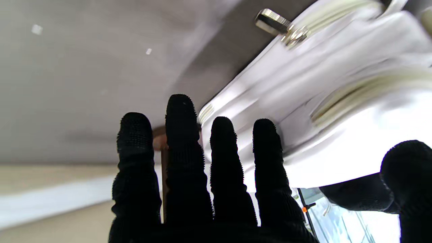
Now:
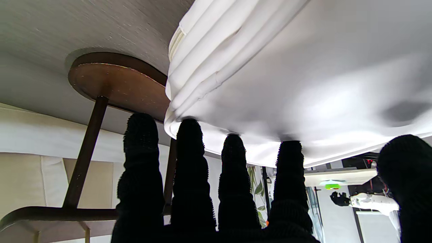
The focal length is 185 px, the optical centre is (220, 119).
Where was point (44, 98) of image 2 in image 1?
[117, 154]
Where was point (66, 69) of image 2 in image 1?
hidden
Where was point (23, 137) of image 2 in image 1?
[105, 185]
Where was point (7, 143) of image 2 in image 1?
[97, 191]
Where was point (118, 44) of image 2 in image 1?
hidden
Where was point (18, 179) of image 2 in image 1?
[111, 216]
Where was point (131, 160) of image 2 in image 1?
on the gripper
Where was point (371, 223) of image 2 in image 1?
hidden
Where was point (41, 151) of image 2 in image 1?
hidden
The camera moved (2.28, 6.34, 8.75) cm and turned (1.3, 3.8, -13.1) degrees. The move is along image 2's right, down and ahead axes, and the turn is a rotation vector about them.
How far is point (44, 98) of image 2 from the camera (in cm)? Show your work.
Same point in image 1: (117, 154)
Lens distortion: small
With the camera's turn undone = (117, 154) rotated by (-1.3, -3.8, 13.1) degrees = (94, 133)
Disparity in x = 94 - 44 = 50 px
Pixels from centre = 94 - 220 = -126 px
Depth = (focal length * move right - pixels from centre * move ahead) / disparity = (185 * 2.28 - (-126) * 8.75) / 50 = (421.8 - (-1102.5)) / 50 = 1524.3 / 50 = 30.5 cm
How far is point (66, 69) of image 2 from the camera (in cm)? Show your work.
Same point in image 1: hidden, so can't triangulate
Depth ~ 22.2 cm
